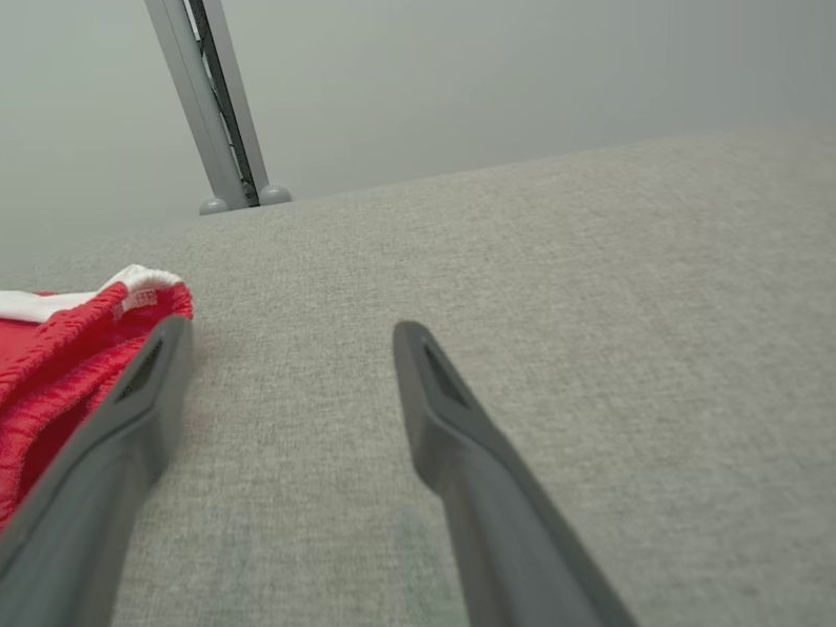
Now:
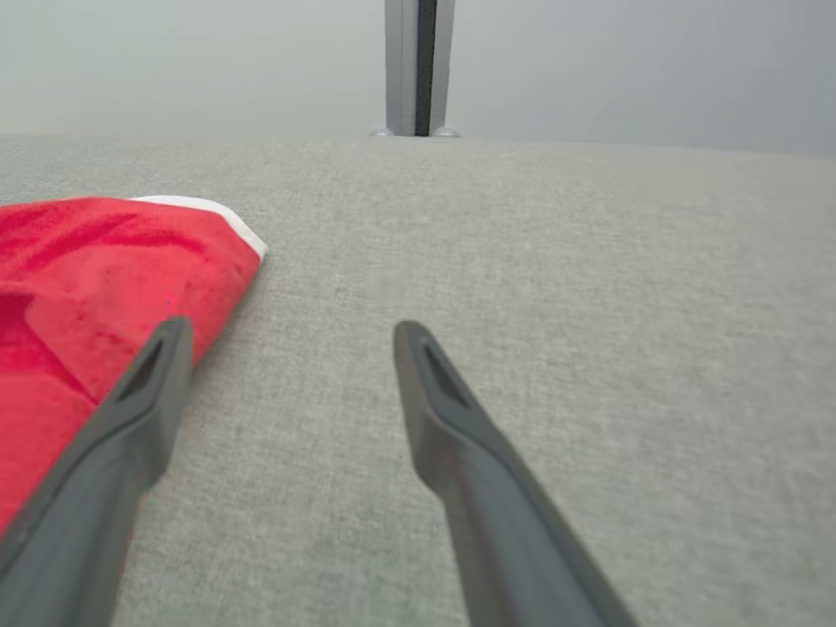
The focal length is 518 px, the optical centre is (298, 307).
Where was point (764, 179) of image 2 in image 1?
[504, 190]
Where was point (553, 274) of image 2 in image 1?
[279, 360]
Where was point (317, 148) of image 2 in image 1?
[88, 255]
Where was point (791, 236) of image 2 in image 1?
[520, 251]
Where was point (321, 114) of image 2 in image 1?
[147, 196]
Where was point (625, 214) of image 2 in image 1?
[364, 266]
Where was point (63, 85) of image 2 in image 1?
out of view
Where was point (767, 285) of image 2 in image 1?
[489, 318]
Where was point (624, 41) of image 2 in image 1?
[403, 69]
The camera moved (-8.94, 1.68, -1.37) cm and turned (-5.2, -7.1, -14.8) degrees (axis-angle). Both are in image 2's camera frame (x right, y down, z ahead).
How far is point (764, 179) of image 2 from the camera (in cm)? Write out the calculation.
Same point in image 1: (504, 190)
Lens distortion: too large to triangulate
Estimated depth ≈ 26.0 cm
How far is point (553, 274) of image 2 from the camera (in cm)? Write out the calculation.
Same point in image 1: (279, 360)
Lens distortion: small
Without the rotation = (279, 360) rotated by (5.2, 7.1, 14.8) degrees = (336, 315)
Shift in x = 336 − 553 = -217 px
Pixels from centre = 336 − 298 = 38 px
Depth = (focal length × move right − pixels from centre × move ahead) ÷ shift = (518 × (-8.94) − 38 × (-1.37)) ÷ (-217) = (-4630.92 − (-52.06)) ÷ (-217) = -4578.86 ÷ (-217) = 21.1 cm
